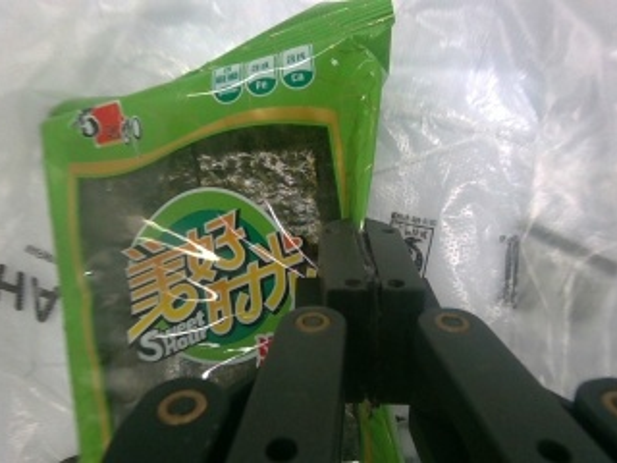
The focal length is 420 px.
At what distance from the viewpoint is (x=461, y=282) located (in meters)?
0.130

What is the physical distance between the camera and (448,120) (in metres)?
0.138

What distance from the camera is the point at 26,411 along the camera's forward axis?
15.9 centimetres

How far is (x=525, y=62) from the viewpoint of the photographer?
13.4 cm

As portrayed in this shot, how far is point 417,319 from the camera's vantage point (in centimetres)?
7.3

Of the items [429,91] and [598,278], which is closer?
[598,278]

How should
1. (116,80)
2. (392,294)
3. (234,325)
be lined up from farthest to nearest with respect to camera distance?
(116,80)
(234,325)
(392,294)

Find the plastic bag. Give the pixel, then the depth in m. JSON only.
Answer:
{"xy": [577, 145], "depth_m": 0.125}

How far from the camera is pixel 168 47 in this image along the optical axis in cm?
16.2

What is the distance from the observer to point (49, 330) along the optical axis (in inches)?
6.15

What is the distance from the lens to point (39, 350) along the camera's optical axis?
15.7cm

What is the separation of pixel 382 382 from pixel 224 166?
67mm

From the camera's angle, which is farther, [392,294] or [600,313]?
[600,313]

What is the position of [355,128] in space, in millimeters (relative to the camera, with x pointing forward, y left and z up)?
(107, -12, 26)

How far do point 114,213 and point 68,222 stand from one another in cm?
1.4

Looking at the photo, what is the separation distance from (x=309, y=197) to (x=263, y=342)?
0.039 metres

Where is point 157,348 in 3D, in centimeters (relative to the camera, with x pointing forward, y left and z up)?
(11.1, 4.0, -3.1)
